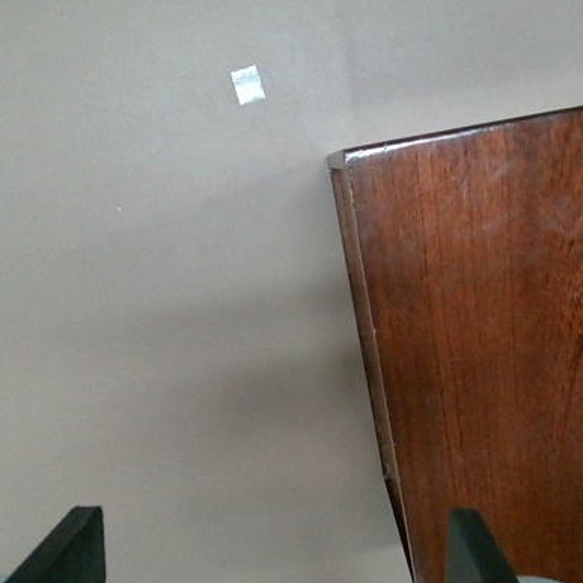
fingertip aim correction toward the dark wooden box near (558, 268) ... Right 6 in, then up 3 in.
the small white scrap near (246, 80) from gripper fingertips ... 17 in.
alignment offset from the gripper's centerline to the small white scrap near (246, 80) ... Left 2 in, then up 9 in.
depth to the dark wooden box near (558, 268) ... 14 in.
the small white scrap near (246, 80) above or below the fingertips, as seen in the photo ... Above.
